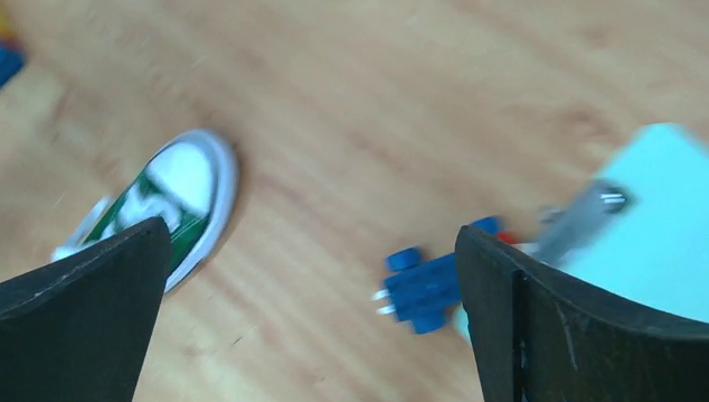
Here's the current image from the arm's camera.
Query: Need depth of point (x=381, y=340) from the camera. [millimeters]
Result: About 392 mm
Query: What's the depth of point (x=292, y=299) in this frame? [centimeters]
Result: About 40.9 cm
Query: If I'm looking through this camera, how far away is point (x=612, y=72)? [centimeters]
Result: About 37.1 cm
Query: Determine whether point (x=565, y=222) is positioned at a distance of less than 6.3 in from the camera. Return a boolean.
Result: False
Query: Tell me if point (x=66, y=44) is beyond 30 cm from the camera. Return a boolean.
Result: True
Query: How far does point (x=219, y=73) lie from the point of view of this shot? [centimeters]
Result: About 44.1 cm
